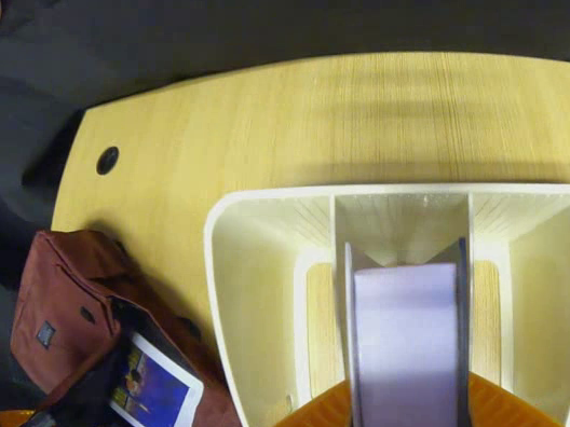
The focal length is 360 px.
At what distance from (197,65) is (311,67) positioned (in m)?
0.166

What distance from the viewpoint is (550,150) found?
13.06 inches

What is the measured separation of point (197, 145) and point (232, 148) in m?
0.061

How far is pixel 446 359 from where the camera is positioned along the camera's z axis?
0.312ft

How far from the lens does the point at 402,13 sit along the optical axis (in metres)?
0.309

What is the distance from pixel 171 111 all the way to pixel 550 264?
1.802 feet

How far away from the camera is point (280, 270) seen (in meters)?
0.335

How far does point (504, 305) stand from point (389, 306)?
280 millimetres

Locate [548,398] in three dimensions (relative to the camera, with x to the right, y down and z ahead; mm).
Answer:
(195, 170, 181)

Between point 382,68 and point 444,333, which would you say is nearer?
point 444,333

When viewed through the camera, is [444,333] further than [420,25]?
No

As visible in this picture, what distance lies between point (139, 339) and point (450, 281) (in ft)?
1.311

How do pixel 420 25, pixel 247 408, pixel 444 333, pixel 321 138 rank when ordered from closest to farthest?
pixel 444 333
pixel 247 408
pixel 420 25
pixel 321 138

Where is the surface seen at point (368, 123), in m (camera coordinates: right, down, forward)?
(0.098, -0.127, 0.412)

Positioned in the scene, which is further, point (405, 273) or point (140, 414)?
point (140, 414)

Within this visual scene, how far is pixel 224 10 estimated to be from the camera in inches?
12.48

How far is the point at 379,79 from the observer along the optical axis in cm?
42.7

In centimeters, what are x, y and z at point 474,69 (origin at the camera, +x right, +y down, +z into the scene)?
(24.0, -23.3, 39.2)

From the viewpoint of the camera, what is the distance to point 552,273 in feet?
0.690

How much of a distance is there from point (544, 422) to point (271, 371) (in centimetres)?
26.2

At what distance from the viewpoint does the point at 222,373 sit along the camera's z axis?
1.205ft

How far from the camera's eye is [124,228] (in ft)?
1.597

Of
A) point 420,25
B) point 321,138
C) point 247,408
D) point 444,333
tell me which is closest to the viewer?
point 444,333
